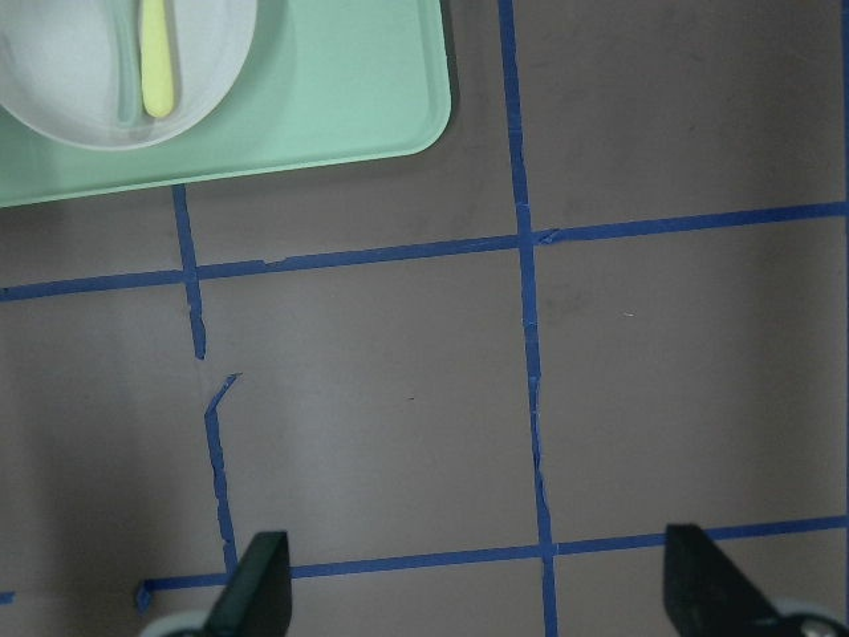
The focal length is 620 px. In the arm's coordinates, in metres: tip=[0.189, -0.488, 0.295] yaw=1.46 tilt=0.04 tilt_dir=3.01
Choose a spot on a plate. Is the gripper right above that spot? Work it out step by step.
Plate: at (63, 49)
Going straight down, the gripper lands at: (447, 372)
Offset right in the image ≈ -0.260 m
Offset up in the image ≈ 0.234 m
Image right, in the arm's axes = (cos(yaw), sin(yaw)) = (cos(1.46), sin(1.46)) = (0.111, 0.994)
Image up, in the arm's axes = (-sin(yaw), cos(yaw)) = (-0.994, 0.111)
Move = offset right · image right + offset up · image up = -0.260 · (0.111, 0.994) + 0.234 · (-0.994, 0.111) = (-0.261, -0.232) m
Goal = tip + move = (0.189, -0.488) + (-0.261, -0.232) = (-0.072, -0.720) m
Length of the move = √((-0.261)² + (-0.232)²) = 0.349 m
Lined up (within 0.02 m)? 0.349 ≥ 0.02, so no
